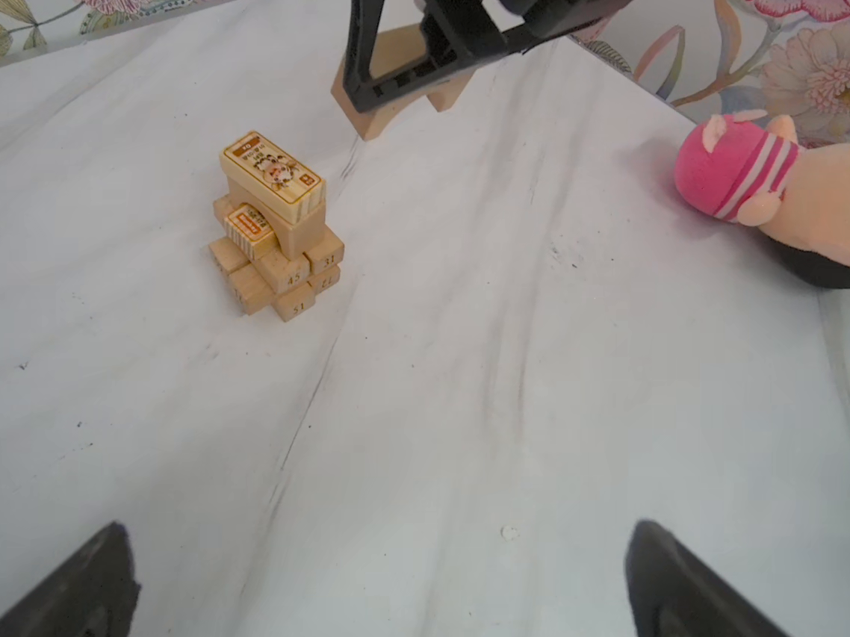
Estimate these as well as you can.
Input: State the lateral offset of the pink striped plush doll at (804,203) with respect to the gripper tips. [millimeters] Answer in JSON. Use signs: + is left.
Output: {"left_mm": -326}
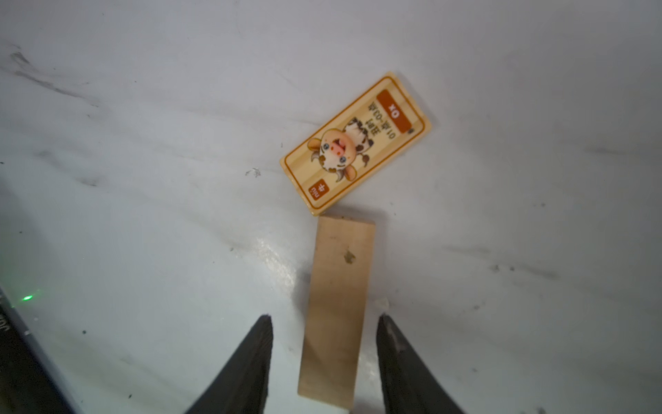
Input: State the lateral offset of the plain wood block at (337,272) with respect to the gripper tips. [millimeters] Answer in JSON. Use signs: + is left.
Output: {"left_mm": -7}
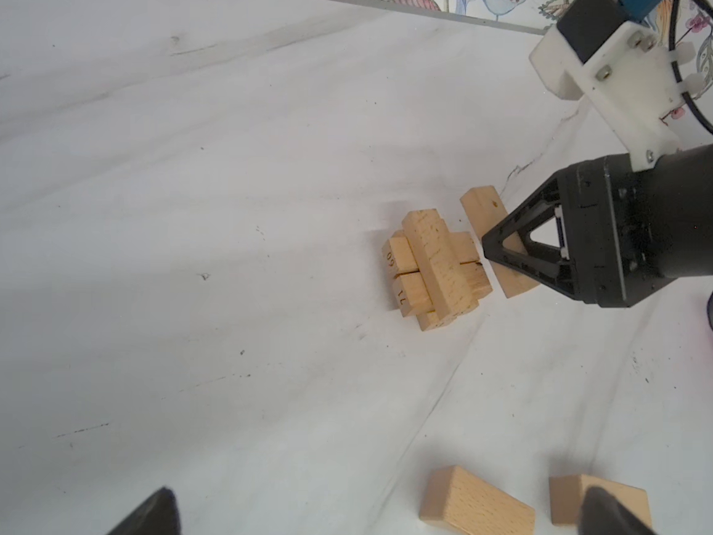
Input: State the lateral offset of the tower at (438,267) with respect to the gripper tips. [millimeters] Answer in JSON. Use signs: + is left.
Output: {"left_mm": -42}
